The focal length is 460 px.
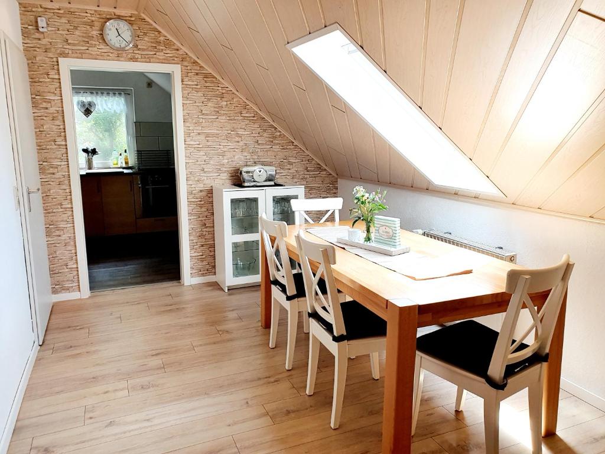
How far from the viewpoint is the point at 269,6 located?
8.30 ft

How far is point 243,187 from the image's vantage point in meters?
4.13

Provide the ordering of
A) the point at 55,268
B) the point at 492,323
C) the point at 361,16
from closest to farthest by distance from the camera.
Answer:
the point at 361,16
the point at 492,323
the point at 55,268

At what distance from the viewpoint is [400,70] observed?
2301mm

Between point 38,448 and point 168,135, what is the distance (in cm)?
540

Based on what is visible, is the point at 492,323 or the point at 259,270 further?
the point at 259,270

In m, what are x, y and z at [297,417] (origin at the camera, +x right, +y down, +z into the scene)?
(-0.02, 0.94, 2.27)

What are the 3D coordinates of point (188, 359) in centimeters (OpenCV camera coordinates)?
(-71, 83, 287)

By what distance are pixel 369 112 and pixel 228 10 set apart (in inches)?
44.2

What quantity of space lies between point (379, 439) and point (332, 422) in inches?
8.9

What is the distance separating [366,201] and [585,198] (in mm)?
1074

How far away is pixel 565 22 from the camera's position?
151cm

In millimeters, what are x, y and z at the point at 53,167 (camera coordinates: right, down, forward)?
(-2034, -485, 3760)

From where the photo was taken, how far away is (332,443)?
2074 mm

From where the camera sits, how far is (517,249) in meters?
2.75

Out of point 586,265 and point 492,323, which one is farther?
point 492,323

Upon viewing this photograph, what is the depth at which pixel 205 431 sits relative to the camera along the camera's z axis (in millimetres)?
2162

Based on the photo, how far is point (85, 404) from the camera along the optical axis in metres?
2.40

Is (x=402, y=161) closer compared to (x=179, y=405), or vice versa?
(x=179, y=405)

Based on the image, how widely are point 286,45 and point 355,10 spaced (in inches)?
31.8

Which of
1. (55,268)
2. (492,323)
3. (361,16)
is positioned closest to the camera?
(361,16)

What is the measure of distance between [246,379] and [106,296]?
2016 millimetres

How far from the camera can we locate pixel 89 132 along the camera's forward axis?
21.7 feet
